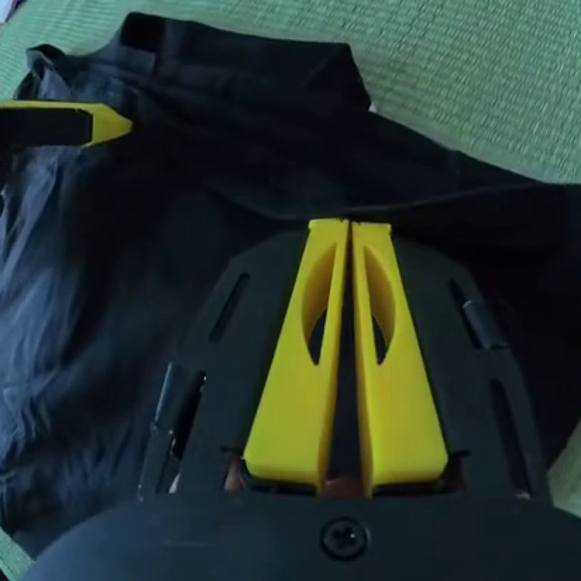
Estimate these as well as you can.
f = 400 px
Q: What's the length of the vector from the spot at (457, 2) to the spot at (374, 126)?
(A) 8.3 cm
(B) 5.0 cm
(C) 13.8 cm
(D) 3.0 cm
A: C
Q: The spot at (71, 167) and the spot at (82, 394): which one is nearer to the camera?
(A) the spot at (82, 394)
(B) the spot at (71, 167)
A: A
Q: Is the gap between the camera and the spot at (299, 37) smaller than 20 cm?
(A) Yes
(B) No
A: B
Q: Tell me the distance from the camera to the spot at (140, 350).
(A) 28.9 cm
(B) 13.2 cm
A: A
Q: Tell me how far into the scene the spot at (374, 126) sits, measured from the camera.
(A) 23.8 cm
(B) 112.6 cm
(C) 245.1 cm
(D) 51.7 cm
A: A
